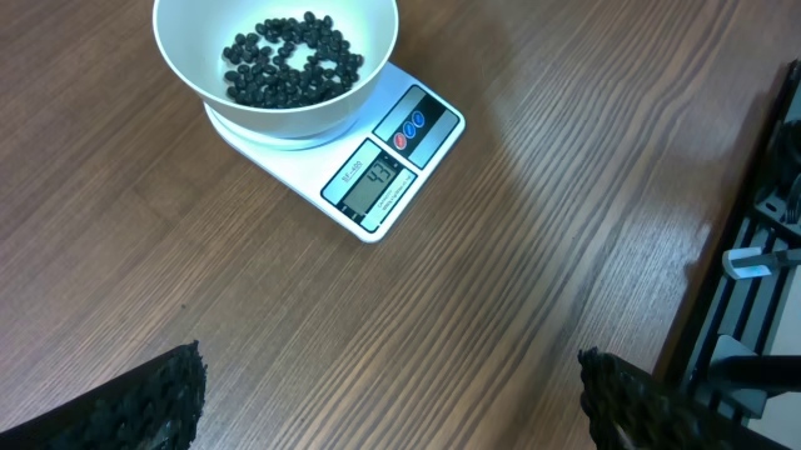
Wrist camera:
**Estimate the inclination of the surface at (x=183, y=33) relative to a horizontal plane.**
75°

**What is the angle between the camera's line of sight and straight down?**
20°

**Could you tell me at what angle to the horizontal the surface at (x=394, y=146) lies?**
7°

